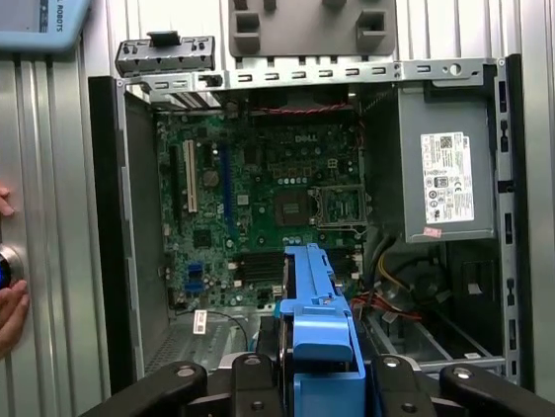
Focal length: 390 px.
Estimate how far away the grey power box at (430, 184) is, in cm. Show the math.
Actual size ≈ 12.6 cm
Endpoints: (425, 92), (434, 238)
Size in the image = √((434 - 425)² + (238 - 92)²) = 146 px
Depth = focal length × actual size / size in the image = 390 × 12.6 / 146 = 33.7 cm
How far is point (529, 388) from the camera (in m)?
0.33
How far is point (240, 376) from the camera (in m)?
0.10
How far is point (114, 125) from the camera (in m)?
0.32
